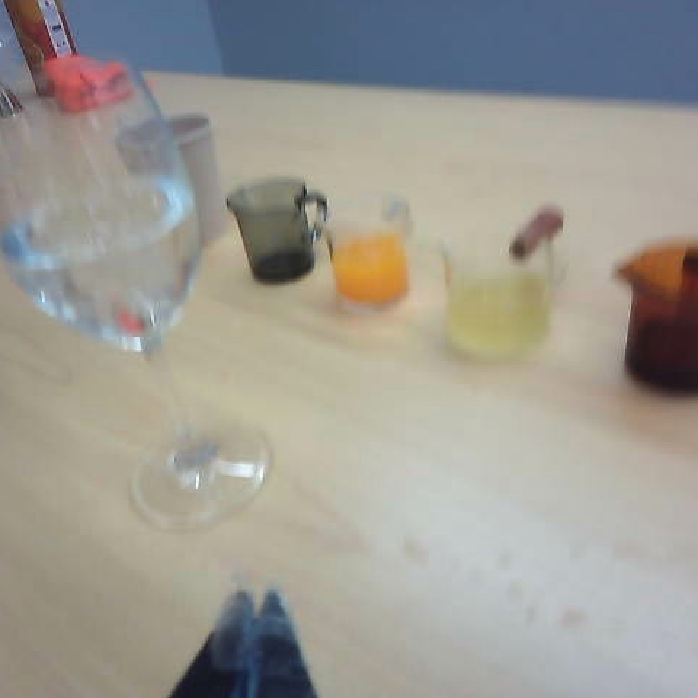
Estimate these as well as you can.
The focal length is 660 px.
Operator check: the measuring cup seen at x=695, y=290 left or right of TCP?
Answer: Right.
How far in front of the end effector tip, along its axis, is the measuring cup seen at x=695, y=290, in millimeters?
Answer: ~221 millimeters.
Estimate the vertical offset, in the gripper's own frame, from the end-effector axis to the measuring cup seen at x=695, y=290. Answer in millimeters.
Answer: Down 58 millimeters.
